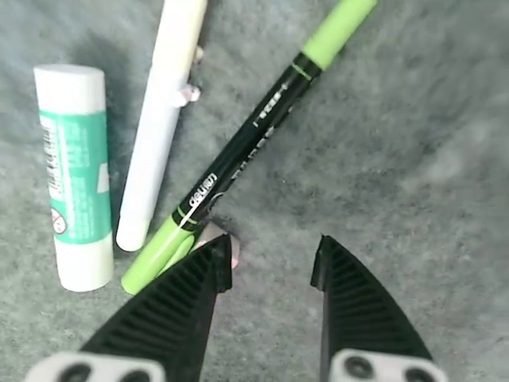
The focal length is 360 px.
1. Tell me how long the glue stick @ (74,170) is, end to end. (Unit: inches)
Maybe 3.4 in.
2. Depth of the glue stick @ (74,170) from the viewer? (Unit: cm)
Its depth is about 12.5 cm.
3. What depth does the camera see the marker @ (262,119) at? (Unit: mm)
Maybe 126 mm.
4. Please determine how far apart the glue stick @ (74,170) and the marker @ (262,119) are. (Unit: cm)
Around 6.8 cm.
